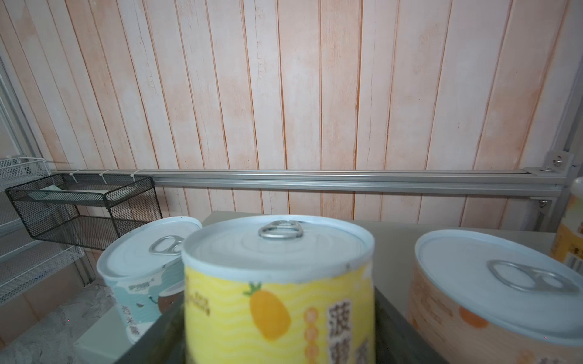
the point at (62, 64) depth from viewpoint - 20 in
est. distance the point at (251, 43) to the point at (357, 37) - 7 in
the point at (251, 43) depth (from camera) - 15 in
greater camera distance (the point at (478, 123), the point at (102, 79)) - the point at (102, 79)
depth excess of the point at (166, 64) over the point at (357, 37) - 4 in
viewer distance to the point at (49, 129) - 23 in
